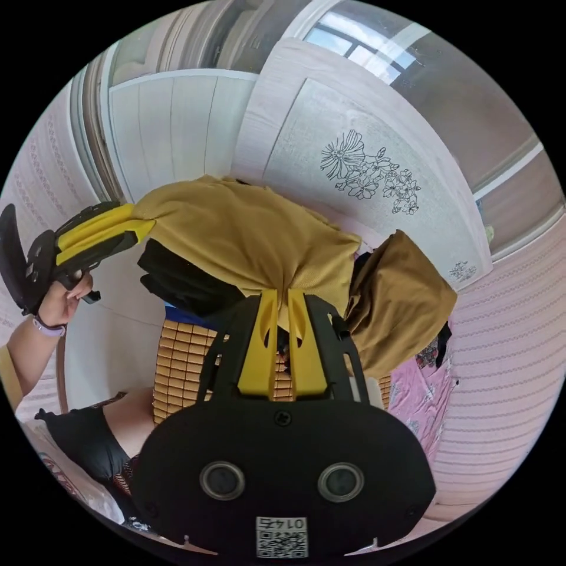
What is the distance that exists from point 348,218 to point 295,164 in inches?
10.14

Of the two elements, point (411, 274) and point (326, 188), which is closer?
point (411, 274)

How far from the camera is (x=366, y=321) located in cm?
24.1

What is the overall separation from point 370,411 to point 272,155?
52.5 cm

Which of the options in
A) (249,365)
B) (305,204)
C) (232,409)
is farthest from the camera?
(305,204)

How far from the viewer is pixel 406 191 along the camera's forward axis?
0.405 metres

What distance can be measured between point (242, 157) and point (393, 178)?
1.502 ft

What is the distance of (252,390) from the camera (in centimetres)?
5.8

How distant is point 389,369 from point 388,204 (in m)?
0.512

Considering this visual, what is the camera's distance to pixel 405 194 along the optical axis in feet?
1.362

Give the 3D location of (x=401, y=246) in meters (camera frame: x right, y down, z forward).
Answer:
(0.201, -0.071, 0.236)

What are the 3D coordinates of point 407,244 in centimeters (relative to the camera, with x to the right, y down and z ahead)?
(21.4, -7.7, 23.5)

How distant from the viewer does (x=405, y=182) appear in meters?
0.378

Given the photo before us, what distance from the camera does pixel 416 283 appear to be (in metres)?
0.216

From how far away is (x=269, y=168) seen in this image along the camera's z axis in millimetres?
403

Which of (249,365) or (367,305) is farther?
(367,305)

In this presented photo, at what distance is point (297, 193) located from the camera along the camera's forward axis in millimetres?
465

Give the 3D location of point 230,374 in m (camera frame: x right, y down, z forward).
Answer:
(-0.023, 0.036, 0.062)

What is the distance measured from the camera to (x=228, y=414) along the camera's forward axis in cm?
4.4

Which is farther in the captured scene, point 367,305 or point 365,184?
point 365,184

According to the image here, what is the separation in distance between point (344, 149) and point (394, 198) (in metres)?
0.241

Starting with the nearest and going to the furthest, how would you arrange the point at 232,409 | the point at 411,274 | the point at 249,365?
the point at 232,409 < the point at 249,365 < the point at 411,274

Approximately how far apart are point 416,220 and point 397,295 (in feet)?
1.660
